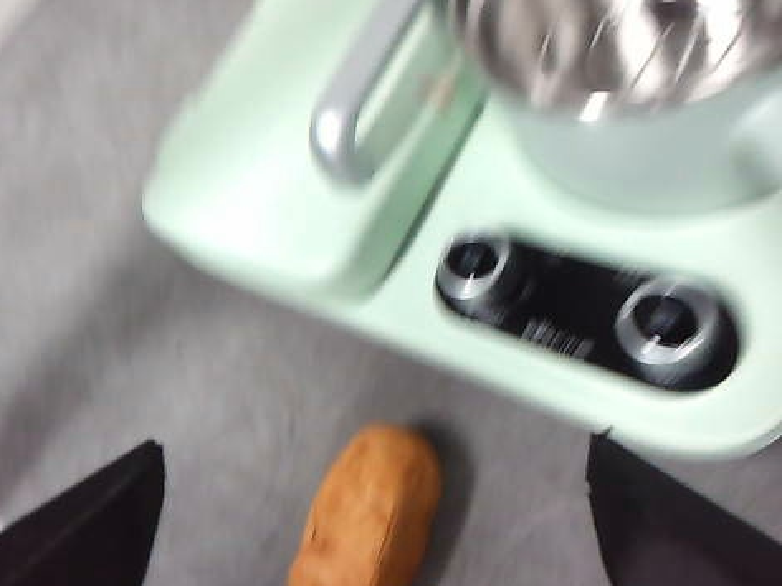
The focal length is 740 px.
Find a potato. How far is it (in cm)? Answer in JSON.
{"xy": [364, 542], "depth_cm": 32.8}
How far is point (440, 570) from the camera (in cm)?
35.3
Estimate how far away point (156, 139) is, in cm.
60.0
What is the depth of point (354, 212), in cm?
35.9
